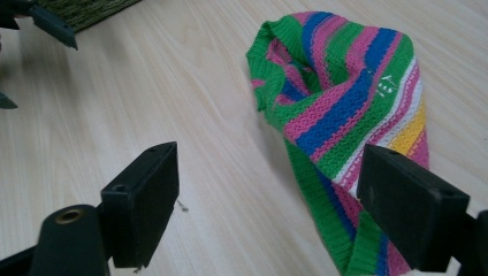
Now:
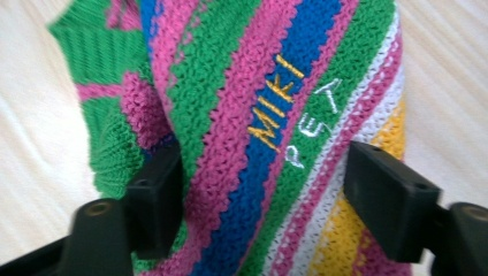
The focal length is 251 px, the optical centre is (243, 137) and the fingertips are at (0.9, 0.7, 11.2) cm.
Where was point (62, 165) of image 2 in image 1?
[233, 120]
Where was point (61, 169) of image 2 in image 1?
[231, 122]
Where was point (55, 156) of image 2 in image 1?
[229, 116]
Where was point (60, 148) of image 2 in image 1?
[232, 113]
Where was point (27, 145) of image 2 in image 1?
[215, 111]
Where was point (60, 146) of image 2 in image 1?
[233, 112]
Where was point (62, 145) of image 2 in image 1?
[234, 112]
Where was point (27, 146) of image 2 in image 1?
[215, 111]
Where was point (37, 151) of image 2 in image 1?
[220, 114]
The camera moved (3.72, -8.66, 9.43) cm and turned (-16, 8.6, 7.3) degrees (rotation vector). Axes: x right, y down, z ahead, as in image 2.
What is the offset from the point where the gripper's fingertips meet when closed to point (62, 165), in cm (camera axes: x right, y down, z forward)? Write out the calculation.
Match in image 1: (233, 120)
Lens distortion: small
With the camera's turn undone = (233, 120) rotated by (16, -8.6, -7.3) degrees = (186, 49)
Shift in x = 186 - 62 = 124 px
Pixels from centre = 186 - 243 = -57 px
Depth = (focal length · move right - pixels from centre · move ahead) / shift = (251 · 3.72 - (-57) · 9.43) / 124 = (933.72 - (-537.51)) / 124 = 1471.23 / 124 = 11.9 cm
Right of the camera = (x - centre x) · depth / focal length = (62 - 243) · 11.9 / 251 = -8.6 cm
Down from the camera = (y - centre y) · depth / focal length = (165 - 137) · 11.9 / 251 = 1.3 cm
Offset = (right, down, depth) - fingertips = (-8.6, 1.3, 11.9) - (0.9, 0.7, 11.2) = (-9.5, 0.6, 0.7) cm
Would closing now pinch that exact spot? no
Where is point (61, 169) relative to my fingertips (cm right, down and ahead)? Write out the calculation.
Match in image 1: (231, 122)
Lens distortion: small
With the camera's turn undone = (231, 122) rotated by (16, -8.6, -7.3) degrees = (184, 52)
Shift in x = 184 - 61 = 123 px
Pixels from centre = 184 - 243 = -59 px
Depth = (focal length · move right - pixels from centre · move ahead) / shift = (251 · 3.72 - (-59) · 9.43) / 123 = (933.72 - (-556.37)) / 123 = 1490.09 / 123 = 12.1 cm
Right of the camera = (x - centre x) · depth / focal length = (61 - 243) · 12.1 / 251 = -8.8 cm
Down from the camera = (y - centre y) · depth / focal length = (169 - 137) · 12.1 / 251 = 1.5 cm
Offset = (right, down, depth) - fingertips = (-8.8, 1.5, 12.1) - (0.9, 0.7, 11.2) = (-9.7, 0.8, 0.9) cm
Would closing now pinch that exact spot? no
